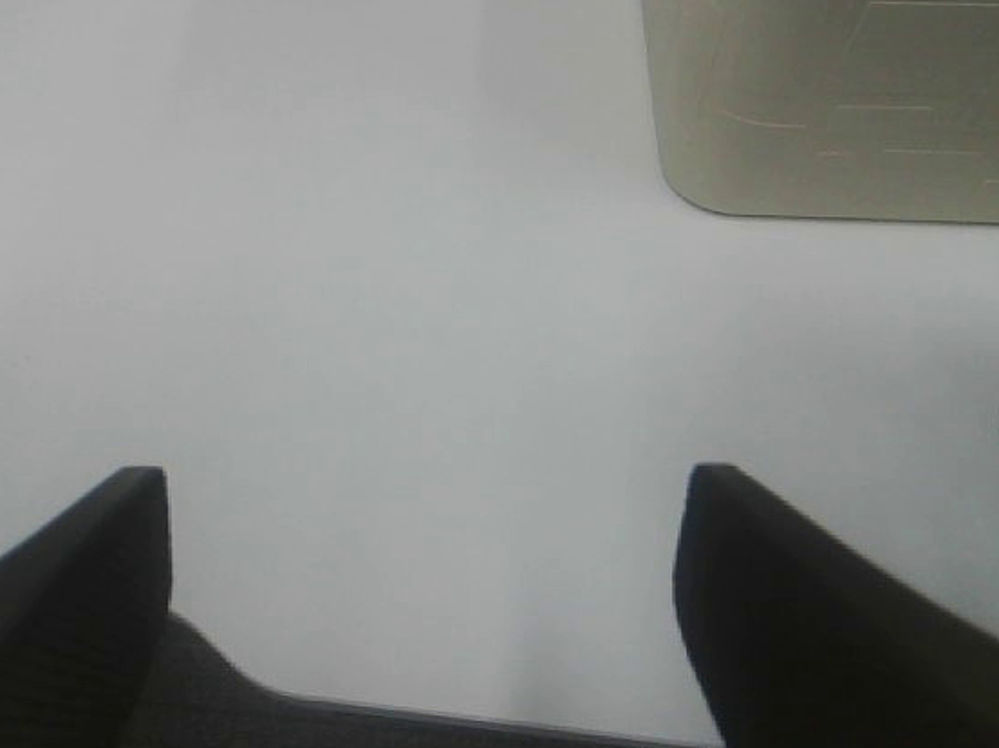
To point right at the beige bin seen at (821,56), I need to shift 15 cm to the right and 4 cm up.
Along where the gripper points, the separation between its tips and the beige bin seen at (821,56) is 23 cm.
